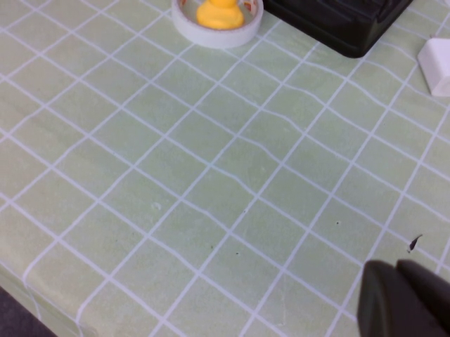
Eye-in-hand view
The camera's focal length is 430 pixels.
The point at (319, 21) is 0.016 metres above the table.
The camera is 0.294 metres above the table.
